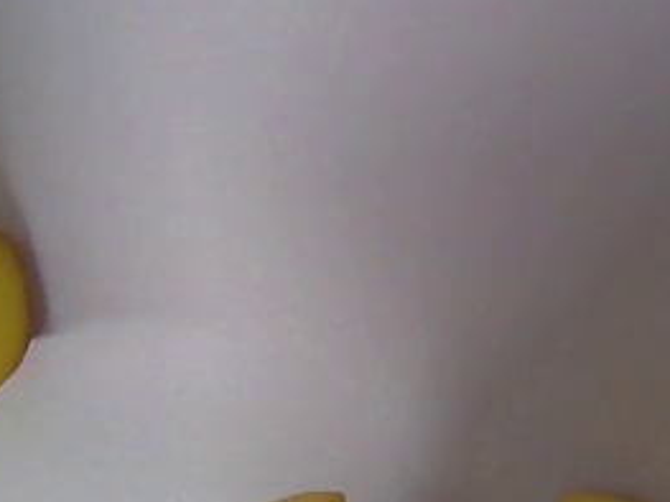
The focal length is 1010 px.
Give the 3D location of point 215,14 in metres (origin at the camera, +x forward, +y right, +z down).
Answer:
(0.113, -0.013, -0.027)

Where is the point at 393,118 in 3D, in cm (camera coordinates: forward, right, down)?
(9.9, 0.6, -1.3)

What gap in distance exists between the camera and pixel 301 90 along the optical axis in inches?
4.19

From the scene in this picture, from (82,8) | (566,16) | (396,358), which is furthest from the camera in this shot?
(82,8)

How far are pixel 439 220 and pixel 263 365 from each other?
1.27 inches

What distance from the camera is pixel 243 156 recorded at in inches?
4.50

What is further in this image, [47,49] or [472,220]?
[47,49]

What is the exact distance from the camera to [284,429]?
11.9cm

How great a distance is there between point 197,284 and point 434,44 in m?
0.046

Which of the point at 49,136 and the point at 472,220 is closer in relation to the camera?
the point at 472,220

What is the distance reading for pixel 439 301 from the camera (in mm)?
100

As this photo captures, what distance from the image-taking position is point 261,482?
12.4 centimetres

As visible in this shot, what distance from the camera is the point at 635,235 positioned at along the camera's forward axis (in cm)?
8.4

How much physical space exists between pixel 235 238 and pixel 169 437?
0.102 feet

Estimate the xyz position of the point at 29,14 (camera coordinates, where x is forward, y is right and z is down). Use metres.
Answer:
(0.135, -0.040, -0.031)

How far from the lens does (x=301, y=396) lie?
0.381 ft

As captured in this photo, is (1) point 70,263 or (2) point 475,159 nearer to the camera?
(2) point 475,159

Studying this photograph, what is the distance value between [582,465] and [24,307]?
0.070m

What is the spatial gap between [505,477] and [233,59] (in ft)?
0.175

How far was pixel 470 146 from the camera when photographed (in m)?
0.093

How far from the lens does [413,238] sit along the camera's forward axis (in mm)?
100

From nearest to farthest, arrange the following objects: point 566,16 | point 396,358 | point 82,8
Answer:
1. point 566,16
2. point 396,358
3. point 82,8
